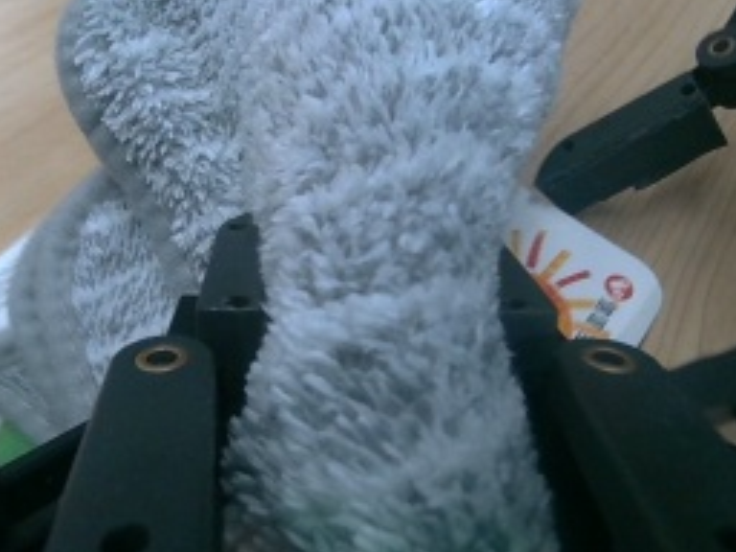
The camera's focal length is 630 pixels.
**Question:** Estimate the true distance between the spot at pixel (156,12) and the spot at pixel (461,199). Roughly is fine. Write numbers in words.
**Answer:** eight centimetres

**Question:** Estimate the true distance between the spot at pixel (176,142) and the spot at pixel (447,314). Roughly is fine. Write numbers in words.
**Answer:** seven centimetres

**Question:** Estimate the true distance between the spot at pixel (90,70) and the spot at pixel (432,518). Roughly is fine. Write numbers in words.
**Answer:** eleven centimetres

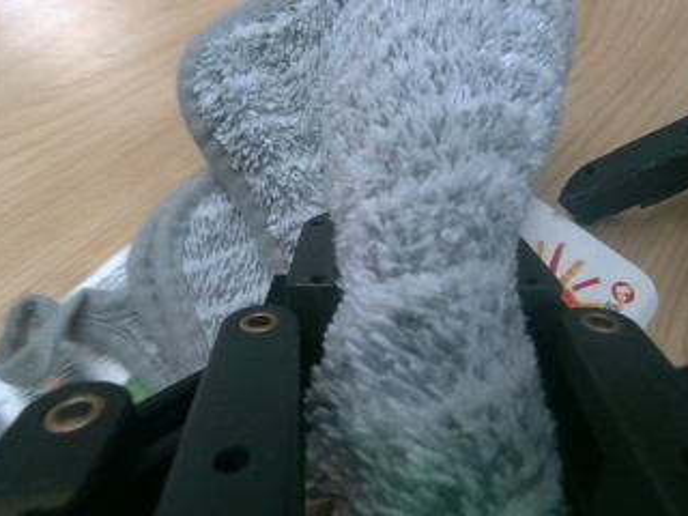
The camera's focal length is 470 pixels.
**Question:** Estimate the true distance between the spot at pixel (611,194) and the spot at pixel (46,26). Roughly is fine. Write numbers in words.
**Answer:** twenty-two centimetres

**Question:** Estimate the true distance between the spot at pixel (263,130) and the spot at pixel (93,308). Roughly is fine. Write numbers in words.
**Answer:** six centimetres

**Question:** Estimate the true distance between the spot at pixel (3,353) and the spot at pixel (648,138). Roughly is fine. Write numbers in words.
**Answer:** eighteen centimetres

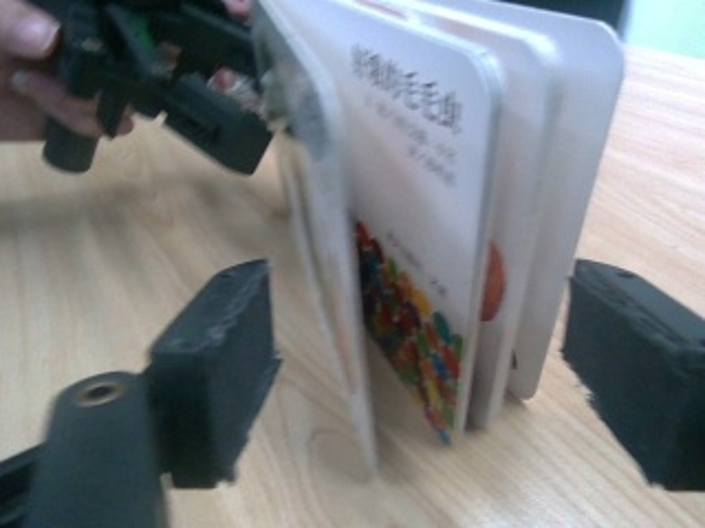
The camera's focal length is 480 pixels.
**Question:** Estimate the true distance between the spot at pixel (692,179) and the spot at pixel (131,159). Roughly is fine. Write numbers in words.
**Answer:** thirty-nine centimetres

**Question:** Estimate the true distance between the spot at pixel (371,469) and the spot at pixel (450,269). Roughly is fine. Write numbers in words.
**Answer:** eight centimetres

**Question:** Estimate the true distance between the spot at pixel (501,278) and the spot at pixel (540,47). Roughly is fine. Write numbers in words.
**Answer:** six centimetres

